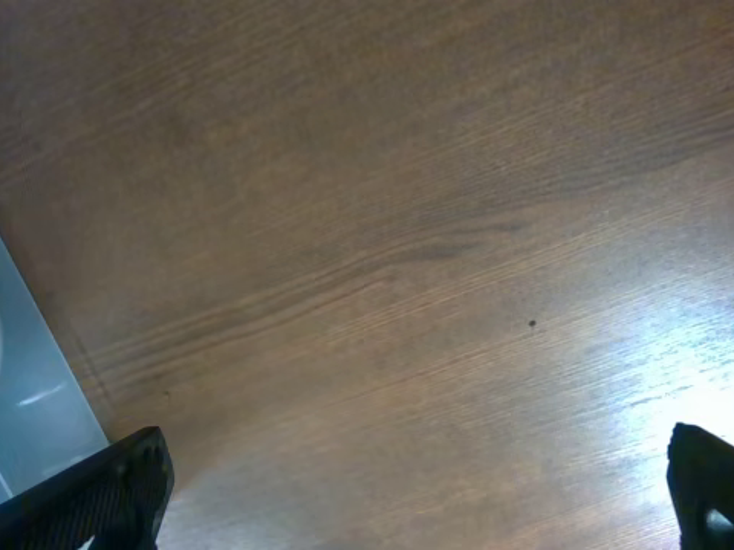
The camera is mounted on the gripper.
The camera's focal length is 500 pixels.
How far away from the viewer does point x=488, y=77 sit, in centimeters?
32.0 cm
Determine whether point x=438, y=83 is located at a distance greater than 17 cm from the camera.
Yes
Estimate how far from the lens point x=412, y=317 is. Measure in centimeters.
35.7 cm
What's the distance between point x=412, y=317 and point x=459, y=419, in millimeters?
86 mm
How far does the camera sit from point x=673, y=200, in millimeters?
316 mm
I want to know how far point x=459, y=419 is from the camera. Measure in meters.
0.367 m
